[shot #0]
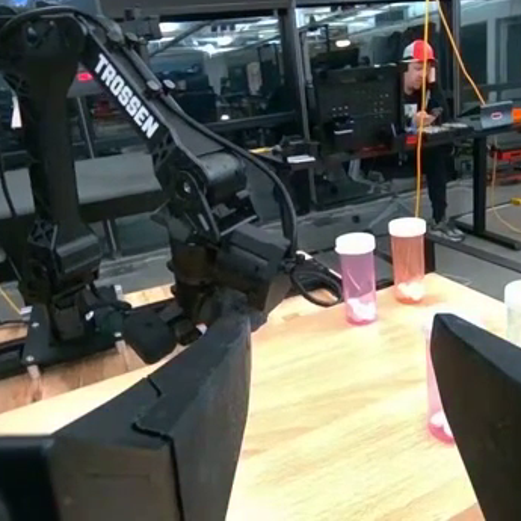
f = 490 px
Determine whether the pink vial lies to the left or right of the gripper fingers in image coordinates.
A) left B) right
B) right
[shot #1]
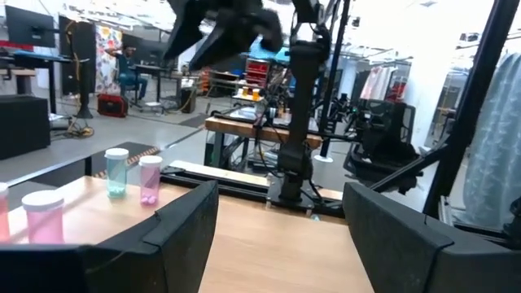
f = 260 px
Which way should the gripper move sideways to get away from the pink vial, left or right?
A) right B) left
A) right
